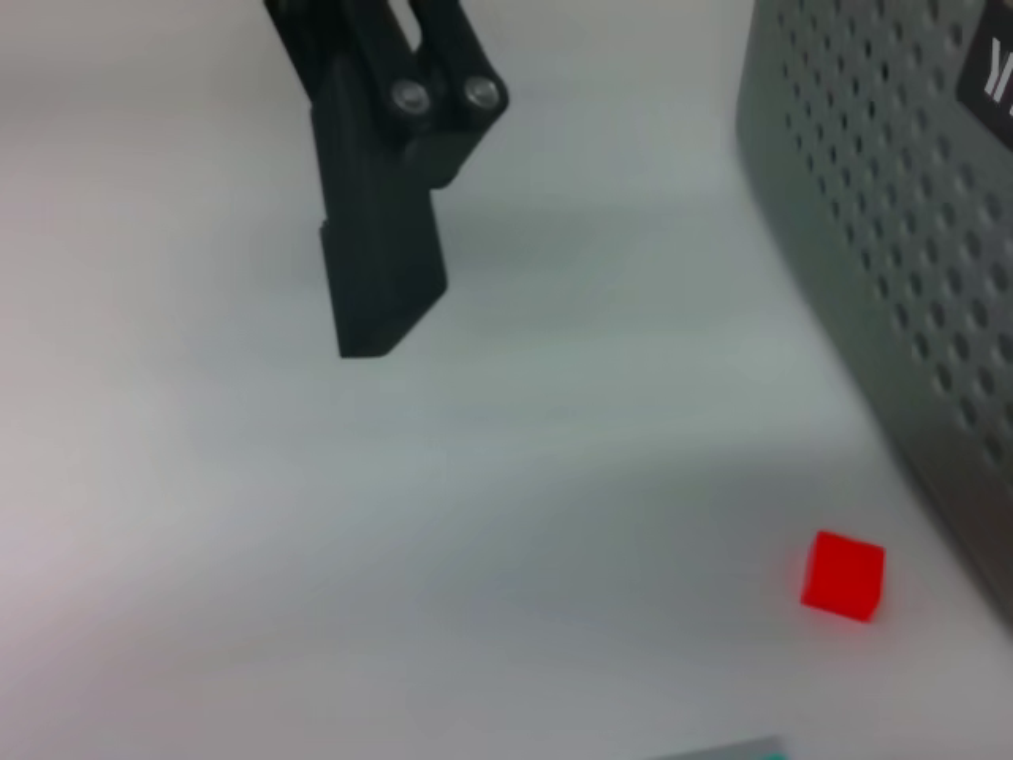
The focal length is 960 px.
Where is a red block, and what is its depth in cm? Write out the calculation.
Pixel: (846, 566)
Edge pixels: (835, 611), (855, 541)
Apparent size = sqrt((855 - 835)^2 + (611 - 541)^2) = 73 px
Actual size ≈ 1.7 cm
Depth = focal length * actual size / apparent size = 960 * 1.7 / 73 = 22.4 cm
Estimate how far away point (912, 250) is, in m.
0.218
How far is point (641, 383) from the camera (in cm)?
26.6
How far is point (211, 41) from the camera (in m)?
0.374
